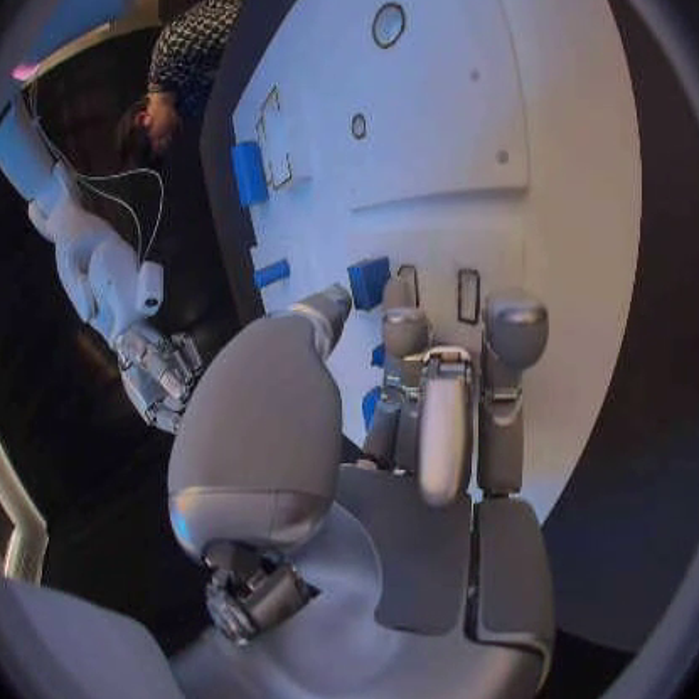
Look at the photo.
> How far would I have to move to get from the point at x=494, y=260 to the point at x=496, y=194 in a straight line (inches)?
approx. 0.9 in
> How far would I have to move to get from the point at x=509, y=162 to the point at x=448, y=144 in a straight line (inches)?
approx. 1.1 in
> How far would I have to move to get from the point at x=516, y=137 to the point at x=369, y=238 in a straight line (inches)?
approx. 3.9 in
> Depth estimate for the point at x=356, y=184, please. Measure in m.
approx. 0.129 m
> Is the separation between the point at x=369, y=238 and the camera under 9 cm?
no
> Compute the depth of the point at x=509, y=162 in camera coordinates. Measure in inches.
approx. 2.6 in
